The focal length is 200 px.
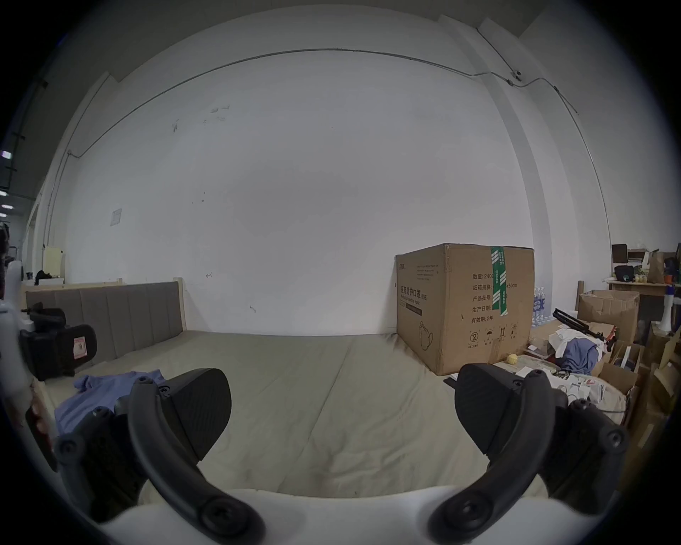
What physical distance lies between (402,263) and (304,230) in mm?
635

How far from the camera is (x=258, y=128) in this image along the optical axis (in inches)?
48.32

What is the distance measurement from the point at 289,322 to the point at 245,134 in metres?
1.459

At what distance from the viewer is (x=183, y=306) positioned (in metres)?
1.200

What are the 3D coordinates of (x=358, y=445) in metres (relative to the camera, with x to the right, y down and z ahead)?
(0.041, 0.393, 0.349)

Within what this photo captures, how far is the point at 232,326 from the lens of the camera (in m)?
1.220

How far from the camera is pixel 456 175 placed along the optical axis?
1300 millimetres

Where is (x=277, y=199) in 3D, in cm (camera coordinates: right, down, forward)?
(-41.6, -48.4, 123.6)

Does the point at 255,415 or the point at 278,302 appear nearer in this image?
the point at 255,415

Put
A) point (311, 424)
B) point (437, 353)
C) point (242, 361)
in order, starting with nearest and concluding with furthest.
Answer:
point (311, 424) → point (437, 353) → point (242, 361)

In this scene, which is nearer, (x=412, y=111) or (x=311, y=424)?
(x=311, y=424)

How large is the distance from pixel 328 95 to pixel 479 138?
56.09 inches

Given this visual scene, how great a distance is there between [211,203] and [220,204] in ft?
0.279

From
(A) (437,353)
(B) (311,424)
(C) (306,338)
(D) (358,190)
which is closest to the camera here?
(B) (311,424)

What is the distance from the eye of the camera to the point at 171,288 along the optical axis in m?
1.075

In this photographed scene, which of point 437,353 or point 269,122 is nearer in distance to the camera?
point 437,353

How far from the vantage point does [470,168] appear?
4.295 ft

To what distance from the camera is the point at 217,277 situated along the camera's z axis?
47.88 inches

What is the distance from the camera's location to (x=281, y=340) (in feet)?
3.625

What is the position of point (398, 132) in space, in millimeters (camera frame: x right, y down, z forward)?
(452, -1089, 1277)

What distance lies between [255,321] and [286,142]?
1.278 meters

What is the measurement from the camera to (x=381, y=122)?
127.1cm

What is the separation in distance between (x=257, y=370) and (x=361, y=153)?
143.6cm
